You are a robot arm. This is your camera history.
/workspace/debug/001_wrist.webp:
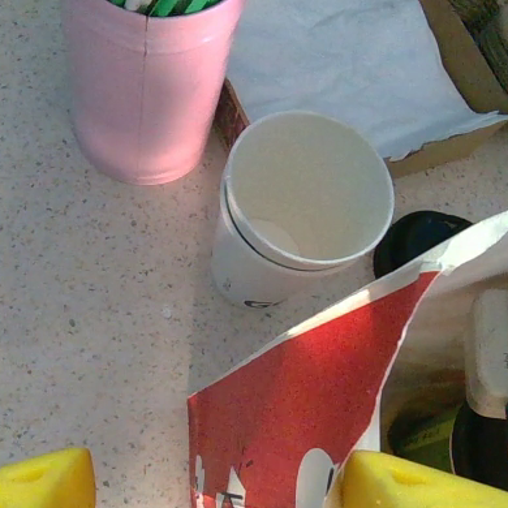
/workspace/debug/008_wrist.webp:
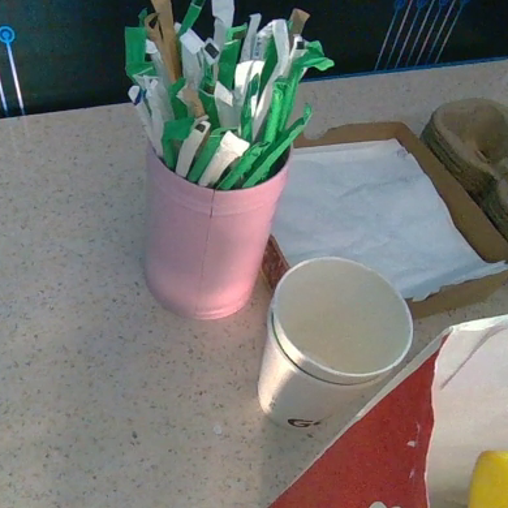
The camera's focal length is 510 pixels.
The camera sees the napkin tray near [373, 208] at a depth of 50.9 cm.
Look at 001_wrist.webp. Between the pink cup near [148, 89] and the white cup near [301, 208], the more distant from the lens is the white cup.
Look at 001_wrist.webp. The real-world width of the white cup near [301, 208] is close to 8.6 cm.
